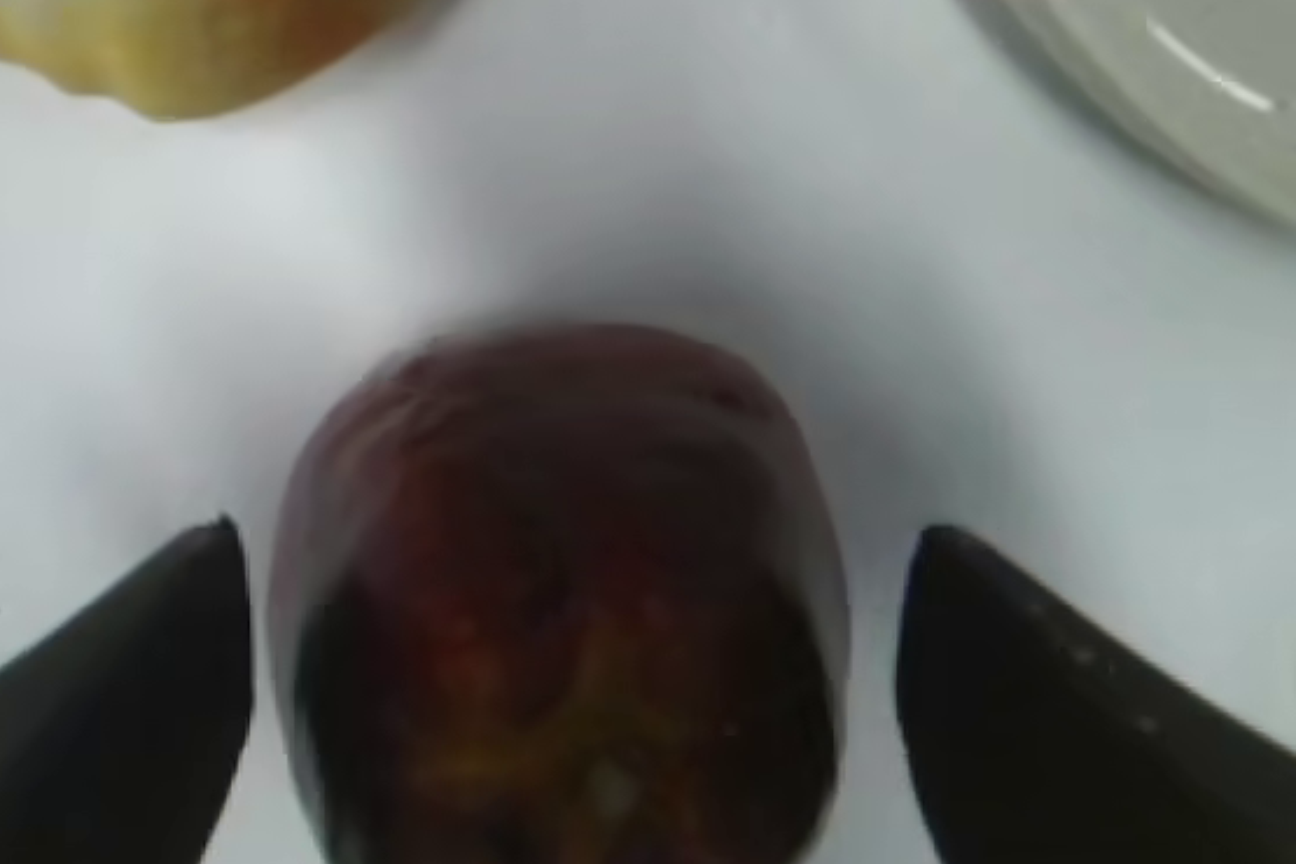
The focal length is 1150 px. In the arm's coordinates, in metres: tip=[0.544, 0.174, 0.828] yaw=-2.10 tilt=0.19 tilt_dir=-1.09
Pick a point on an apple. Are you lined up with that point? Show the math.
Apple: at (559, 603)
Going straight down, the gripper lands at: (570, 607)
Offset right in the image ≈ -0.004 m
Offset up in the image ≈ 0.013 m
Image right, in the arm's axes = (cos(yaw), sin(yaw)) = (cos(-2.10), sin(-2.10)) = (-0.505, -0.863)
Image up, in the arm's axes = (-sin(yaw), cos(yaw)) = (0.863, -0.505)
Move = offset right × image right + offset up × image up = -0.004 × (-0.505, -0.863) + 0.013 × (0.863, -0.505) = (0.013, -0.003) m
Target = tip + move = (0.544, 0.174) + (0.013, -0.003) = (0.557, 0.171) m
Length of the move = √(0.013² + (-0.003)²) = 0.013 m
Lined up (within 0.02 m)? 0.013 < 0.02, so yes
